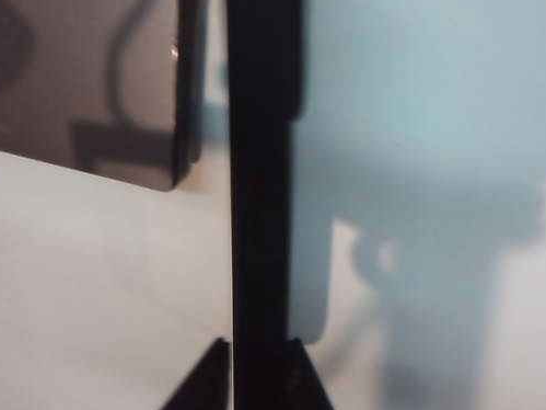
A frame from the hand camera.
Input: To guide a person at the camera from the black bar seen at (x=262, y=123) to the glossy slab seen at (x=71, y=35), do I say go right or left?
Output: Left.
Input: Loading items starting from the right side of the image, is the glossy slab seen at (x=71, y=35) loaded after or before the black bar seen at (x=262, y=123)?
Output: After.
